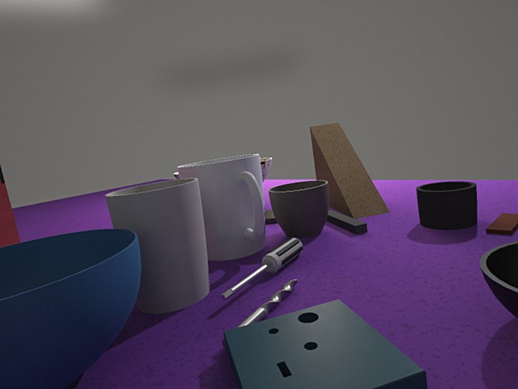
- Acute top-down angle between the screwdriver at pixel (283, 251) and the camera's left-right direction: 57°
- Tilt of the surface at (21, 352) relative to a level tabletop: 74°
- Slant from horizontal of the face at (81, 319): 75°
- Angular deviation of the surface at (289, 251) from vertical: 23°
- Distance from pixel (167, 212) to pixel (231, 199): 4.4 inches
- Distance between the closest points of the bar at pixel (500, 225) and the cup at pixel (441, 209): 0.6 inches
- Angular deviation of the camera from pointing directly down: 81°
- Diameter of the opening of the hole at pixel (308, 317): 0.5 inches
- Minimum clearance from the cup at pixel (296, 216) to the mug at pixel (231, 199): 0.4 inches
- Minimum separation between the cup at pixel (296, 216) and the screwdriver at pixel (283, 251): 1.8 inches
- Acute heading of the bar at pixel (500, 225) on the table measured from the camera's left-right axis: 44°
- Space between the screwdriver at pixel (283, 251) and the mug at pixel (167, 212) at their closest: 1.1 inches
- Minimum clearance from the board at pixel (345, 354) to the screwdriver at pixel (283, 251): 2.2 inches
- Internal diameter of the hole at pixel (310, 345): 0.3 inches
